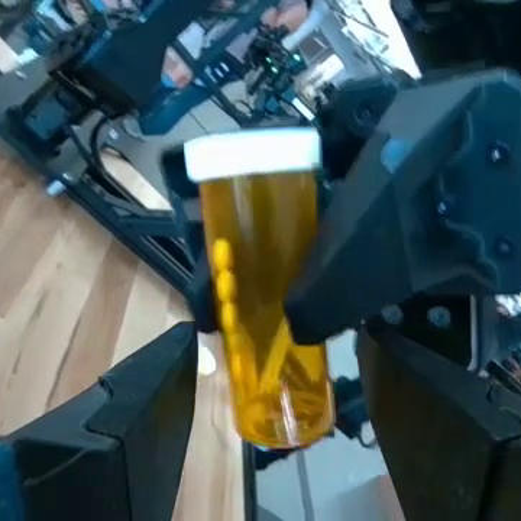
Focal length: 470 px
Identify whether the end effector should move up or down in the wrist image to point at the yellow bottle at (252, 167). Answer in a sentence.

To point straight at the yellow bottle at (252, 167), the robot's hand shifts in its camera picture up.

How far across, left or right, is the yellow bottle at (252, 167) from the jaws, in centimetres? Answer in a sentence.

The lateral offset of the yellow bottle at (252, 167) from the gripper fingertips is 0.9 cm to the left.

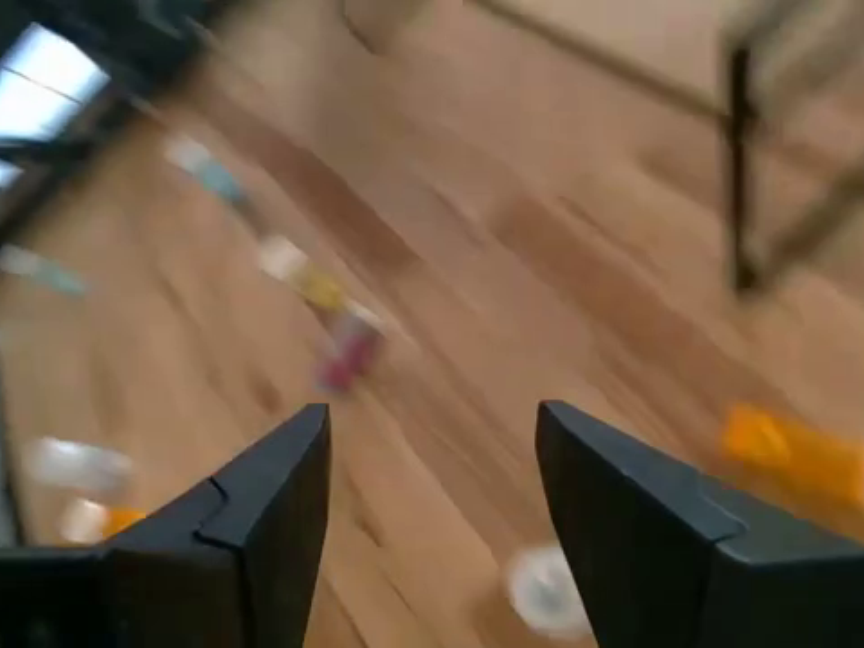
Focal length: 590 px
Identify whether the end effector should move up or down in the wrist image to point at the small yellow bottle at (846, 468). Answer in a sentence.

To point straight at the small yellow bottle at (846, 468), the robot's hand shifts in its camera picture down.

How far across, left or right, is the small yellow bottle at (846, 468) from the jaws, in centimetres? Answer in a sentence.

The lateral offset of the small yellow bottle at (846, 468) from the gripper fingertips is 19.4 cm to the right.

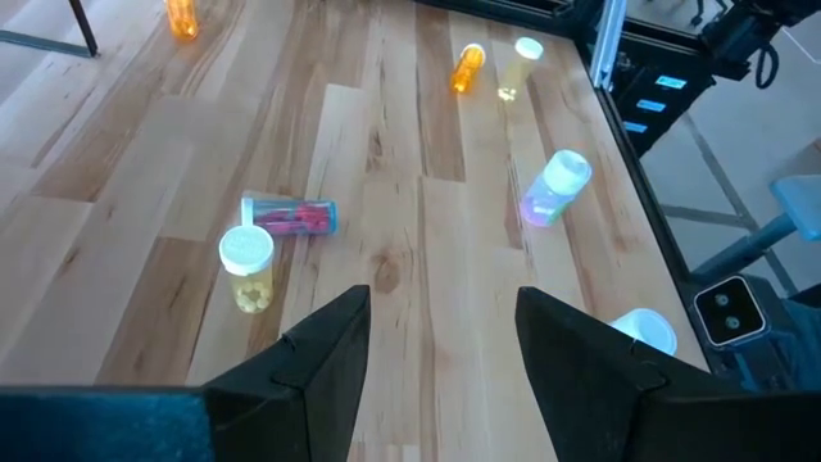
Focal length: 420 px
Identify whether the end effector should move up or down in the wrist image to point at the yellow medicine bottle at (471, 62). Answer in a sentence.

To point straight at the yellow medicine bottle at (471, 62), the robot's hand shifts in its camera picture up.

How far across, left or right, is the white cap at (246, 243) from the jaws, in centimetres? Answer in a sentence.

The lateral offset of the white cap at (246, 243) from the gripper fingertips is 9.7 cm to the left.

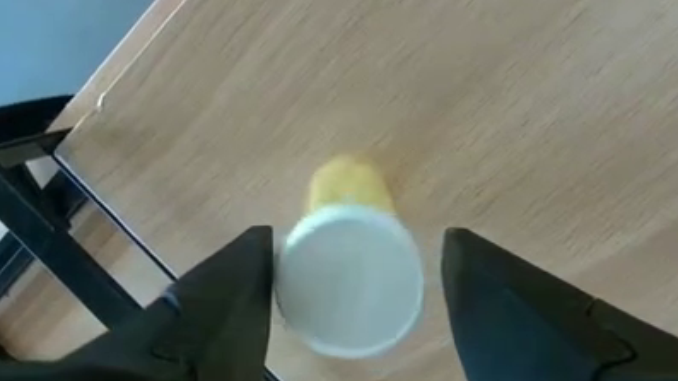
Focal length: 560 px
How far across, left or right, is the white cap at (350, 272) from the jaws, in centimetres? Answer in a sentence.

The lateral offset of the white cap at (350, 272) from the gripper fingertips is 0.4 cm to the left.

